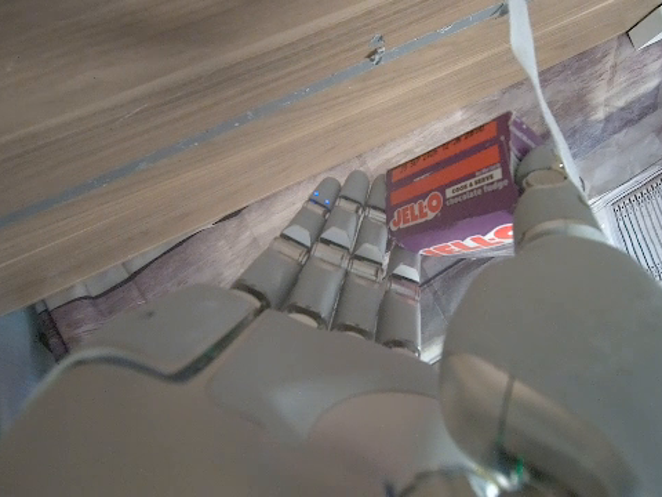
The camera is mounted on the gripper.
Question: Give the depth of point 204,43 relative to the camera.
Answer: 0.235m from the camera.

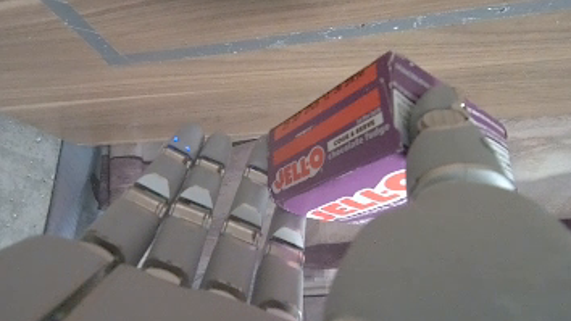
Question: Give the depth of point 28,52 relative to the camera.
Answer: 0.325m from the camera.

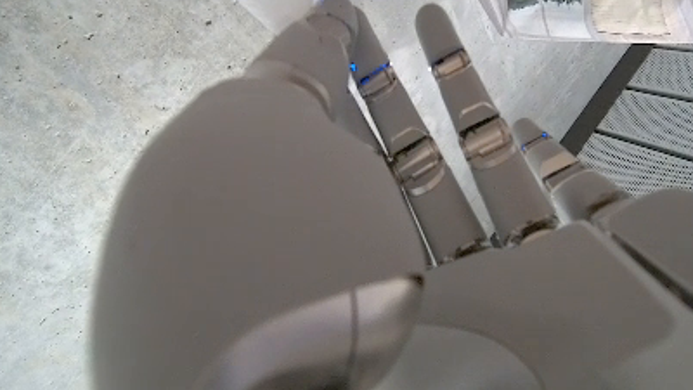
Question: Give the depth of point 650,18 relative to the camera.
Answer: 0.443m from the camera.

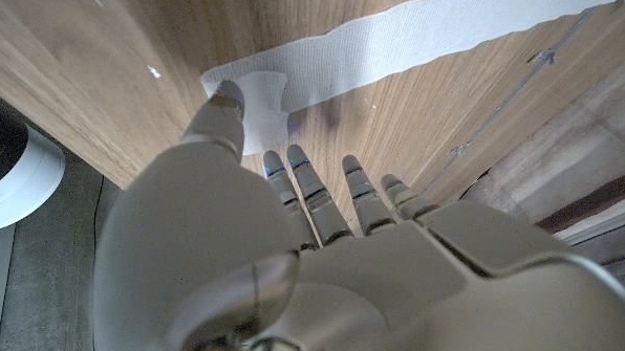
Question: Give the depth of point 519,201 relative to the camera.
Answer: 0.642m from the camera.

